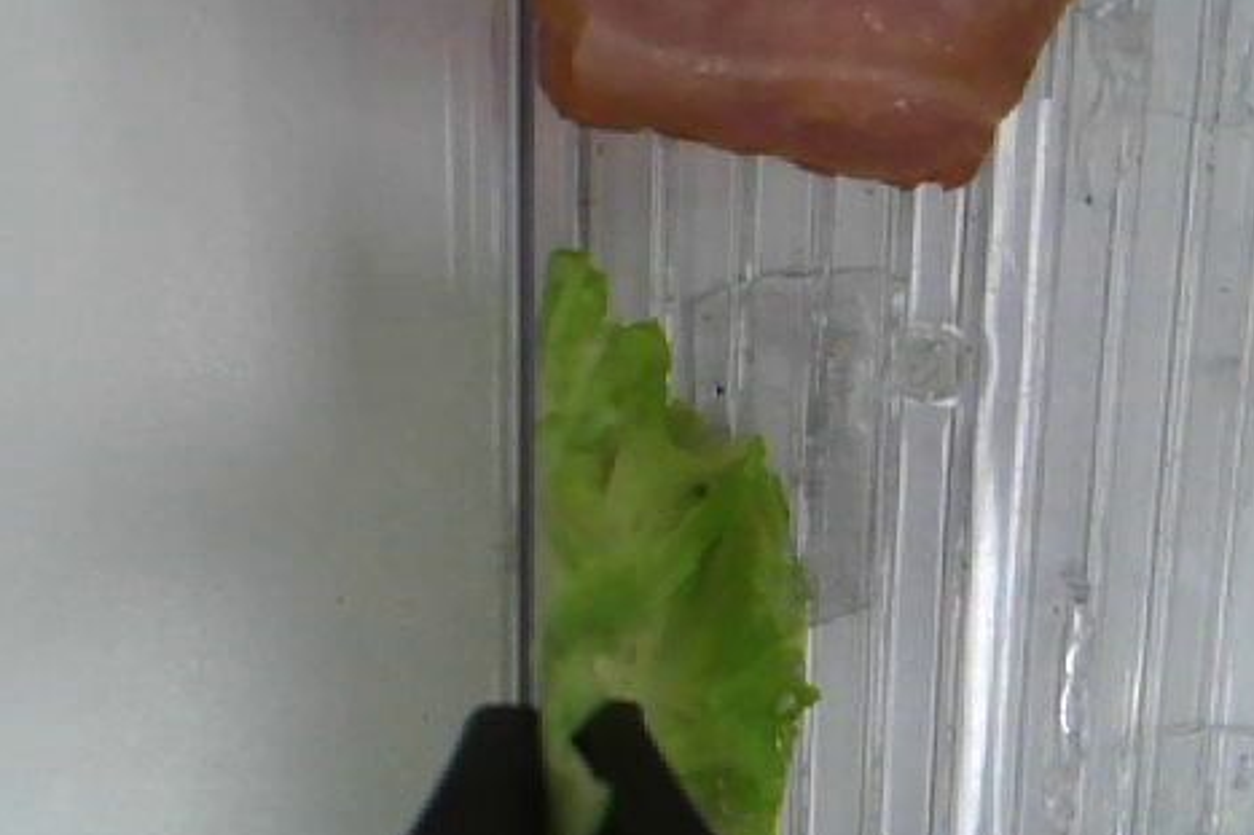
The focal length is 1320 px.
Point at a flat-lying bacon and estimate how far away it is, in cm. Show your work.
Location: (847, 20)
Edge pixels: (538, 25), (1053, 25)
Apparent size = 1053 − 538 = 515 px
Real size ≈ 7.0 cm
Distance from the camera = focal length × real size / apparent size = 1320 × 7.0 / 515 = 17.9 cm
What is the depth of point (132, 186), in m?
0.17
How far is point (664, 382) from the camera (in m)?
0.17
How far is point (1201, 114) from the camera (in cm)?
18.8
